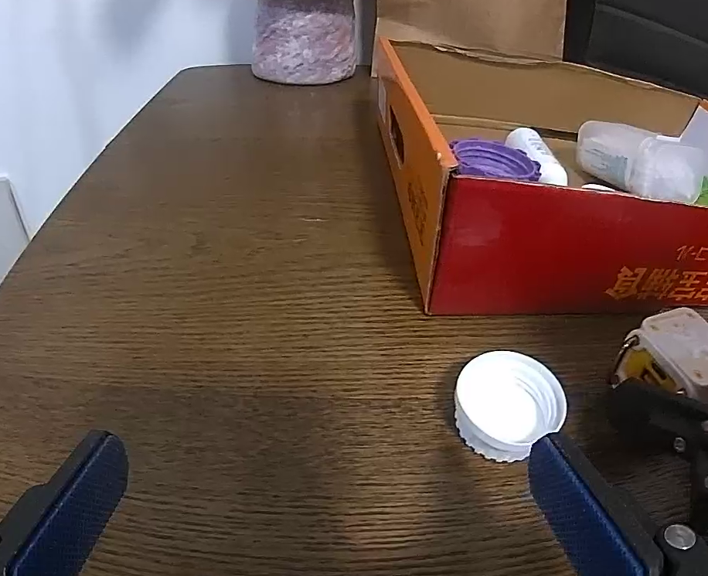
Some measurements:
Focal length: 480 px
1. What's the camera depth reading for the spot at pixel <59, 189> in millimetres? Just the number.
618
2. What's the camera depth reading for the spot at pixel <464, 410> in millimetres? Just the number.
152
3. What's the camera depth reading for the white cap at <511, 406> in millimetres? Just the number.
153
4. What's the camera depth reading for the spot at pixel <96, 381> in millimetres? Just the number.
168
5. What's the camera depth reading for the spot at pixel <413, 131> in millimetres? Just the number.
210
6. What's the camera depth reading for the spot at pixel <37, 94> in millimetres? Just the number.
513
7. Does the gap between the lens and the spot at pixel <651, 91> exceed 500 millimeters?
No.
